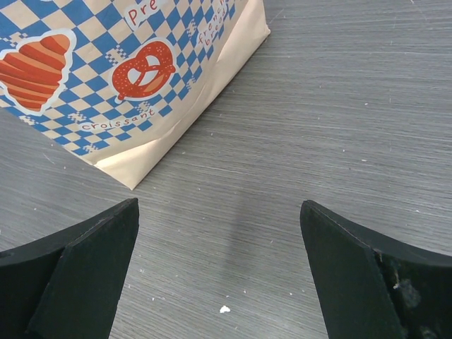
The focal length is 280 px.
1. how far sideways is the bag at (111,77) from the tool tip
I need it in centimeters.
left: 8.3
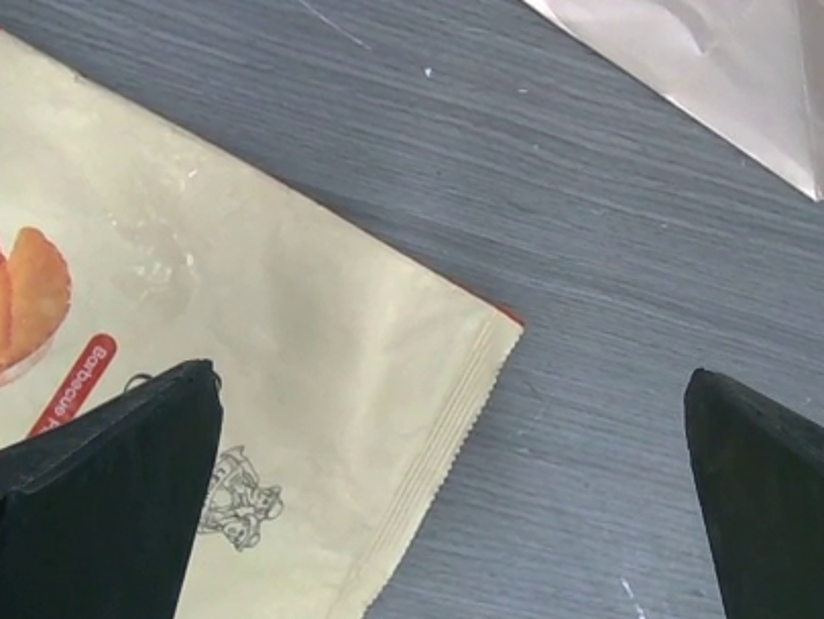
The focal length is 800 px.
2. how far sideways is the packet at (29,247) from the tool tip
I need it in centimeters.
left: 13.3
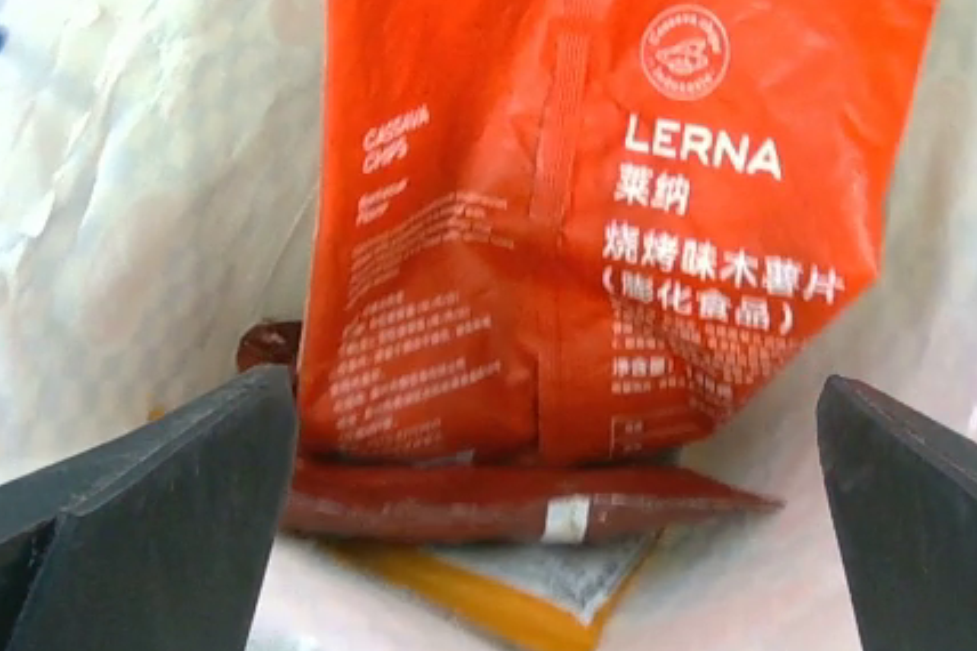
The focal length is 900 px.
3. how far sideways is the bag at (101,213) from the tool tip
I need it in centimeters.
left: 12.9
